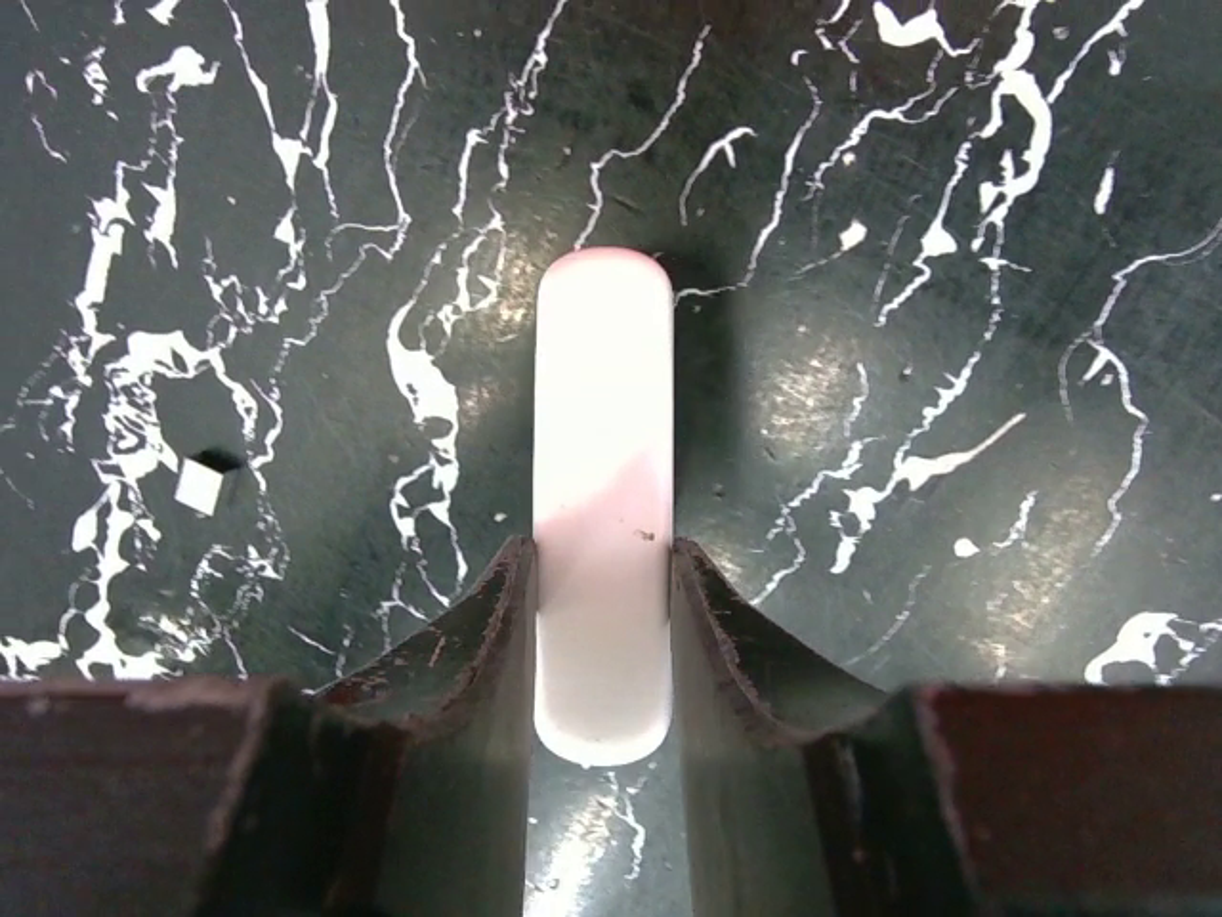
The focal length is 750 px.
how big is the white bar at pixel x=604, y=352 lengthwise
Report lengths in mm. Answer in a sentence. In the real world, the longest dimension of the white bar at pixel x=604, y=352 is about 105 millimeters.
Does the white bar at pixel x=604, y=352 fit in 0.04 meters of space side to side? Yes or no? yes
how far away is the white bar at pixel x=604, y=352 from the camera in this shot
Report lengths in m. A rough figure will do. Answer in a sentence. The white bar at pixel x=604, y=352 is at a depth of 0.15 meters.
